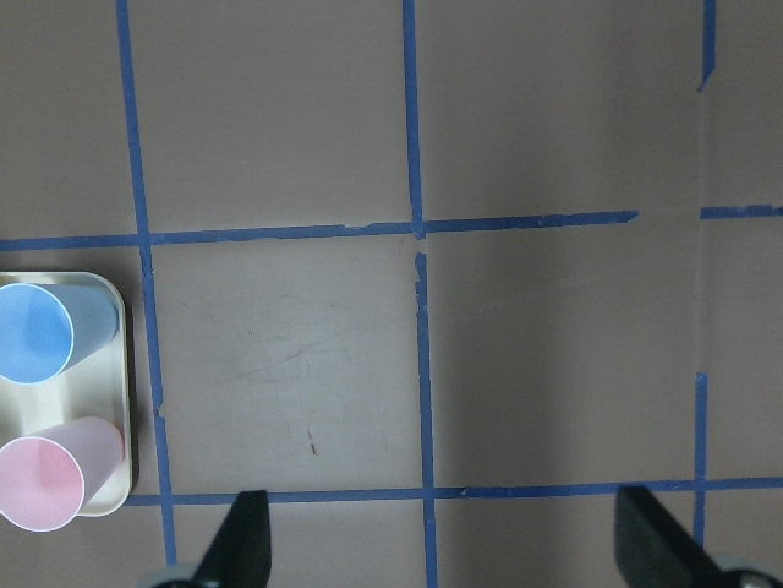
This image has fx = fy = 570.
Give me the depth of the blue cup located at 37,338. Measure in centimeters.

47.4 centimeters

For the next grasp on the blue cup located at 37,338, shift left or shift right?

Left

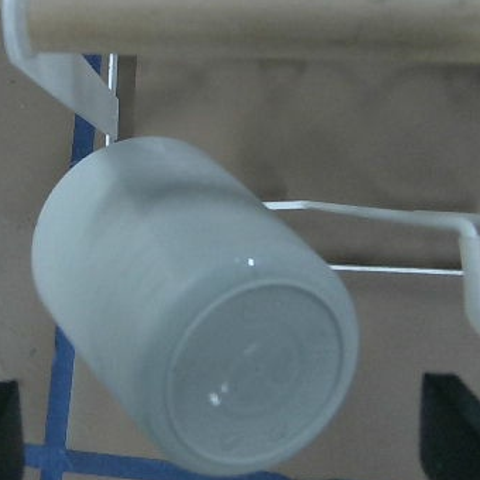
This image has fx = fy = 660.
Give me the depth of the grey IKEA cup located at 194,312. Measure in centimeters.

15.7 centimeters

